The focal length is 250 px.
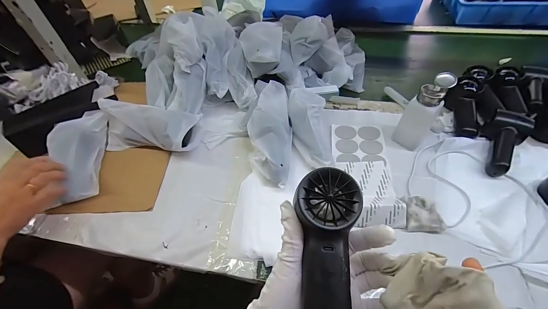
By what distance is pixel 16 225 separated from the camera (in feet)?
1.366

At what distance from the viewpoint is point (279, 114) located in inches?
20.95

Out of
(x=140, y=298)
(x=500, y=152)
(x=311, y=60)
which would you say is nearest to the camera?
(x=500, y=152)

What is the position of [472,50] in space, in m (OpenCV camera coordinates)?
(0.838, -0.441, 1.063)

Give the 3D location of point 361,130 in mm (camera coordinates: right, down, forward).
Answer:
(197, -53, 567)

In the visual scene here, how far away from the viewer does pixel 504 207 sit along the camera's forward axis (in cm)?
42.4

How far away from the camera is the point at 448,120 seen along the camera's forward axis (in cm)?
56.5

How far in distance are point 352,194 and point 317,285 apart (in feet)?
0.273

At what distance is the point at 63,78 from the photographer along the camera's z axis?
697mm

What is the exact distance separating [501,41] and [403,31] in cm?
37.7

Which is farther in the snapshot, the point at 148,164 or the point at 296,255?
the point at 148,164

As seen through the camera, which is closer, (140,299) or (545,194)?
(545,194)

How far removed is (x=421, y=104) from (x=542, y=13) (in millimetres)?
921

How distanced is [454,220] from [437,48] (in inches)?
41.35

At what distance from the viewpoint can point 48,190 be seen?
0.448 m

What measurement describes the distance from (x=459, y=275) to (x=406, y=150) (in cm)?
38.9

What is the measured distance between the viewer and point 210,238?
43.0cm

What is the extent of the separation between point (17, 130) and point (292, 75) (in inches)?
24.79

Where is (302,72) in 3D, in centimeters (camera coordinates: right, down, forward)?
(7.8, -22.0, 67.6)

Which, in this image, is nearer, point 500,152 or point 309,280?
point 309,280

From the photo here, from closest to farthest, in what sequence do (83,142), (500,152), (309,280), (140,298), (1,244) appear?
1. (309,280)
2. (1,244)
3. (500,152)
4. (83,142)
5. (140,298)

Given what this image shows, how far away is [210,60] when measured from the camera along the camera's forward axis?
0.623 m

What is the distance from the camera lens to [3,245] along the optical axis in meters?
0.404
